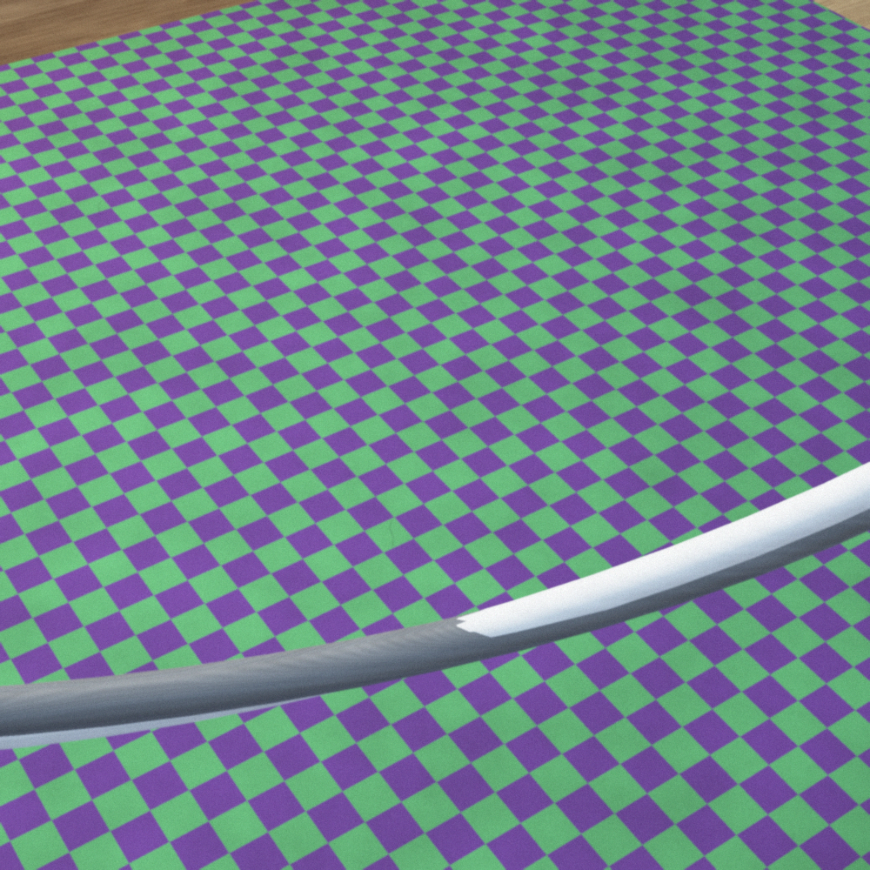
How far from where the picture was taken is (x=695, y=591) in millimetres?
360

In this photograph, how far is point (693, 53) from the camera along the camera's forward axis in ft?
3.662

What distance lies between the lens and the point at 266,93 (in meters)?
1.050

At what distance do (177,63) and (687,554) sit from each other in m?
0.831

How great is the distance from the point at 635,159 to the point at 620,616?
682 mm

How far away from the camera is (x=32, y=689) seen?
0.352 metres

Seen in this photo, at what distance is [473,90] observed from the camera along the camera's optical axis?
3.486ft

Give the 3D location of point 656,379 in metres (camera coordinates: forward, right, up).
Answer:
(0.811, 0.127, 0.032)

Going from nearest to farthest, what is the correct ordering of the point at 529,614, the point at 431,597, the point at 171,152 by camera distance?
the point at 529,614
the point at 431,597
the point at 171,152

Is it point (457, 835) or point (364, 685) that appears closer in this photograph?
point (364, 685)

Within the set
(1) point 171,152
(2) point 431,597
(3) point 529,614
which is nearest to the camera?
(3) point 529,614

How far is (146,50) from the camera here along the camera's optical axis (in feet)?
3.596

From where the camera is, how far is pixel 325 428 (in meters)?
0.772

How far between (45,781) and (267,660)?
0.930 ft

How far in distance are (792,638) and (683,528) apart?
0.083 metres

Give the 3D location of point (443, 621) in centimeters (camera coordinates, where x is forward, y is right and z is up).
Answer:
(36.4, 0.2, -4.8)

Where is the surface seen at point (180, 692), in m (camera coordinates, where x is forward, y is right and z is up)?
(0.355, -0.064, -0.064)

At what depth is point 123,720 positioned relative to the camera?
0.355 meters

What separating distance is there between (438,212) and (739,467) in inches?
11.44

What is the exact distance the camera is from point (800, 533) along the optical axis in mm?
353

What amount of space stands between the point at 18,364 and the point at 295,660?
1.642ft

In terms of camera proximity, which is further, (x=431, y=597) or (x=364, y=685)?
(x=431, y=597)
